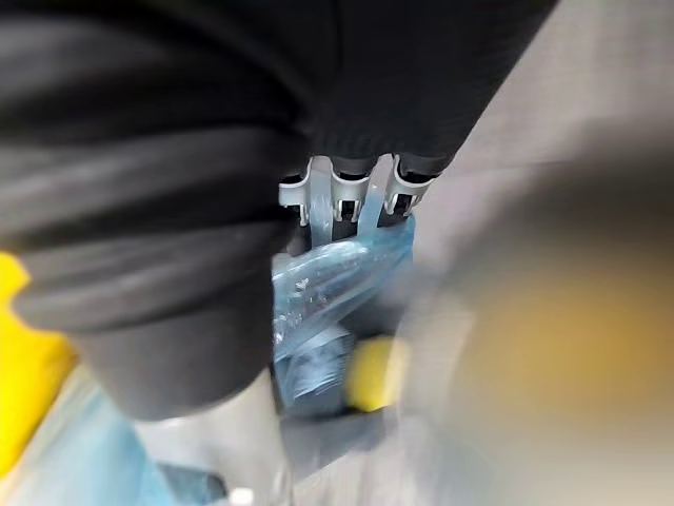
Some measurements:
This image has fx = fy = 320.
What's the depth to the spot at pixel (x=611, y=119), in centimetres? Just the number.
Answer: 49.4
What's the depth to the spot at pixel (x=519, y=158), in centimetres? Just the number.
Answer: 54.1
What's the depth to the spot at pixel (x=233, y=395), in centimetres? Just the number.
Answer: 7.2
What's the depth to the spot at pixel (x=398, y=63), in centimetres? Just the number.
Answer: 8.6
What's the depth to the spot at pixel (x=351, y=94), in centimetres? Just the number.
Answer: 7.1
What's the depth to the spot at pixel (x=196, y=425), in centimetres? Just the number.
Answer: 7.1
